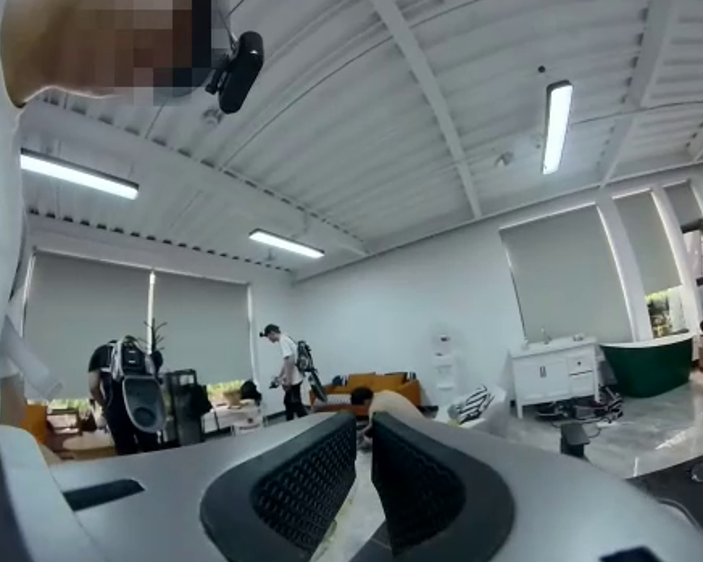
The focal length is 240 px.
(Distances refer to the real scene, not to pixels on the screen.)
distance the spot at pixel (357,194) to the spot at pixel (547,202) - 8.8 ft
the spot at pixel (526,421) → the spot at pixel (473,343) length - 4.0 ft
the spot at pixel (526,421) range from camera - 6.7 ft
